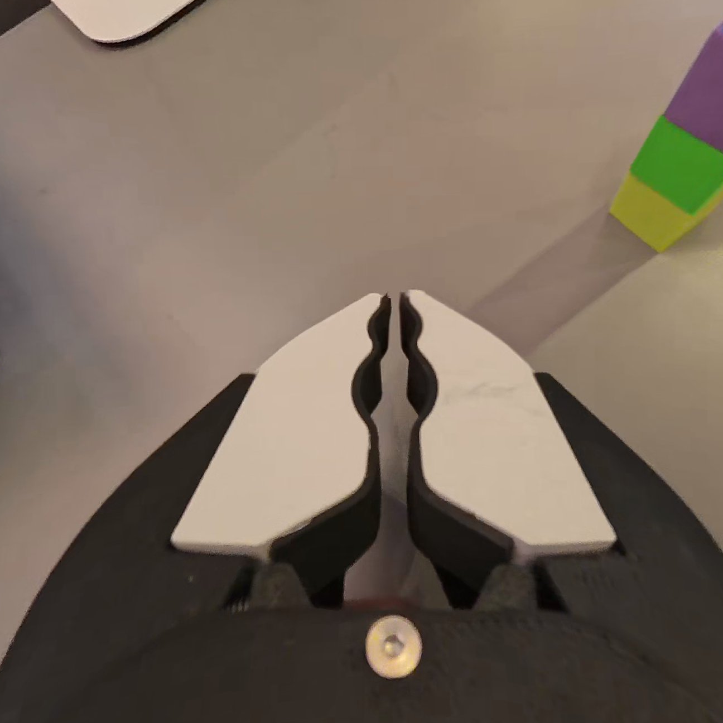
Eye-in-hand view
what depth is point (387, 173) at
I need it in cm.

18.9 centimeters

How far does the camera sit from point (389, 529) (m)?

0.150 meters

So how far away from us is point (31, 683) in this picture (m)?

0.055 meters

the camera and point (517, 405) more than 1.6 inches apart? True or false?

True

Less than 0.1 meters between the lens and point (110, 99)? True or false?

False

